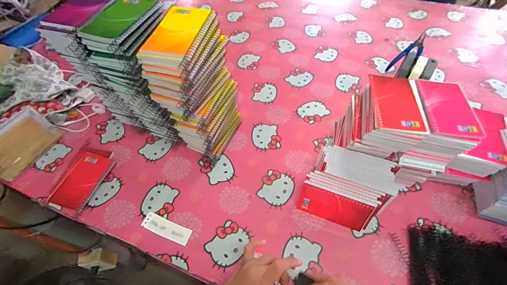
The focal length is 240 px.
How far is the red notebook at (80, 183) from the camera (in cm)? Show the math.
Endpoints: (103, 150), (59, 210)
Real size ≈ 17.3 cm
Size in pixels = √((103 − 59)² + (210 − 150)²) = 74 px
Distance = focal length × real size / size in pixels = 240 × 17.3 / 74 = 56.1 cm
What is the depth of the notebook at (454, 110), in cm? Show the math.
Endpoints: (416, 80), (484, 137)
Real size ≈ 15.9 cm
Size in pixels = √((484 − 416)² + (137 − 80)²) = 89 px
Distance = focal length × real size / size in pixels = 240 × 15.9 / 89 = 42.9 cm
